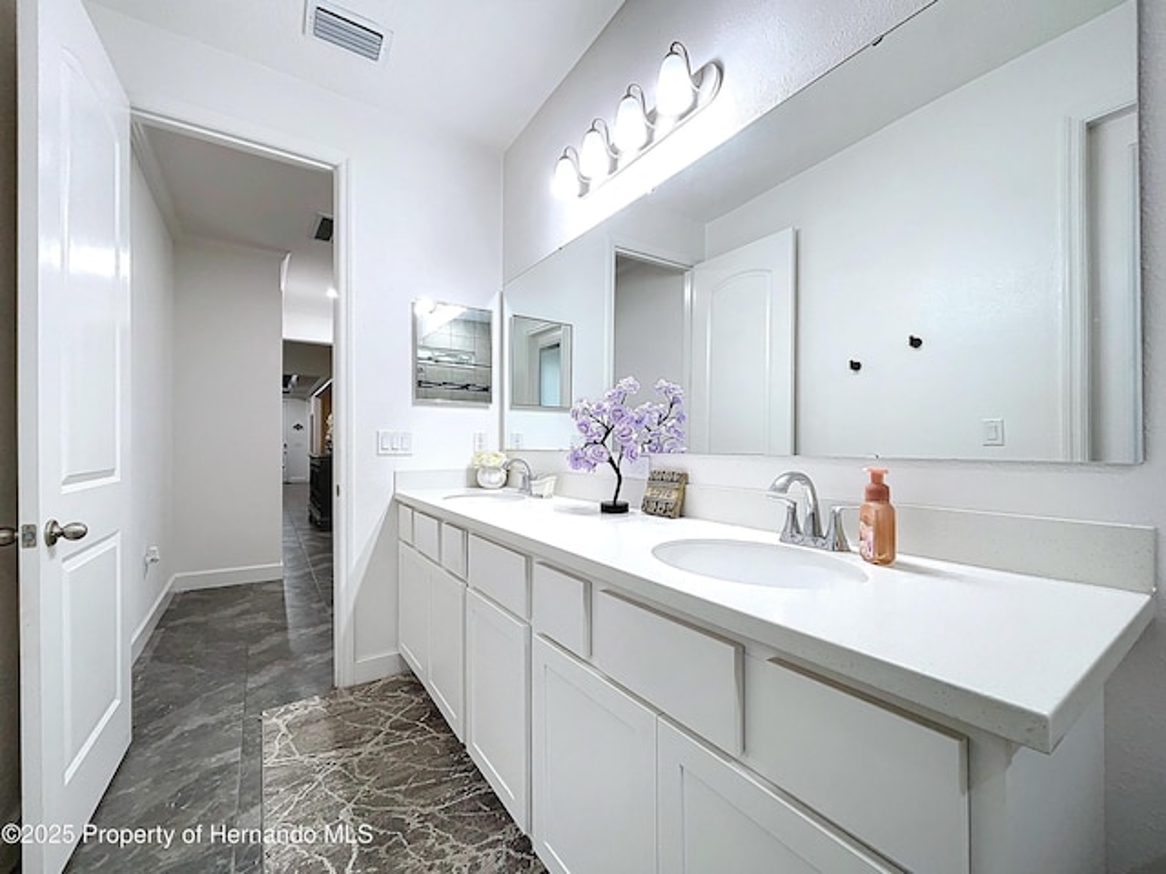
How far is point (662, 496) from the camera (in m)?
1.53
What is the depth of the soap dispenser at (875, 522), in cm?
92.4
